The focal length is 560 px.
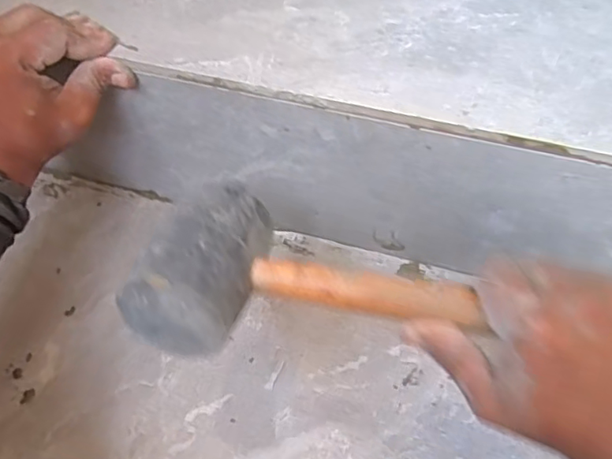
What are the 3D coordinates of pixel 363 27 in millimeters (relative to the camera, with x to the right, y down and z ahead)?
(41, -147, 409)

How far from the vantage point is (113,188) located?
0.539 m

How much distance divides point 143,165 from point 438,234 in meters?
0.266

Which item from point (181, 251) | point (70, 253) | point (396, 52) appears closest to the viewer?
point (181, 251)

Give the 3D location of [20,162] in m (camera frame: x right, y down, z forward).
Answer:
(-0.193, -0.045, 0.377)

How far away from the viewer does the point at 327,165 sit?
1.381ft

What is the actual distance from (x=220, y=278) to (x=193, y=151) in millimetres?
197

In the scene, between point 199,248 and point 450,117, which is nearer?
point 199,248

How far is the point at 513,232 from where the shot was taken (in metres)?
0.412

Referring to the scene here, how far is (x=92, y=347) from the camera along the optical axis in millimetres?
454

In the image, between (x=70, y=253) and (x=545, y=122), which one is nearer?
(x=545, y=122)

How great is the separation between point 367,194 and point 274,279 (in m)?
0.147

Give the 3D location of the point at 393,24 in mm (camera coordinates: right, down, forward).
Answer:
(64, -150, 409)

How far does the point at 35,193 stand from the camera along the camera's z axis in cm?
53.3

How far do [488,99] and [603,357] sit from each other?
181mm

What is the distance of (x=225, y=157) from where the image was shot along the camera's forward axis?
45.5cm

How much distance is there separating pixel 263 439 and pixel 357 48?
0.956 feet

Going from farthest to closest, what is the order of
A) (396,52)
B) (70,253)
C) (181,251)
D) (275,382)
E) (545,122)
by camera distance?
1. (70,253)
2. (275,382)
3. (396,52)
4. (545,122)
5. (181,251)

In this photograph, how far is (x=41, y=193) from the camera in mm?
535

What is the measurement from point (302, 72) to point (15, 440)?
0.344 m

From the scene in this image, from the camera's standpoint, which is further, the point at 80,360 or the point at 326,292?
the point at 80,360

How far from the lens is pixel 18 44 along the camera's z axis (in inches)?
13.97

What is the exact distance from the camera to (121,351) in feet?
1.478
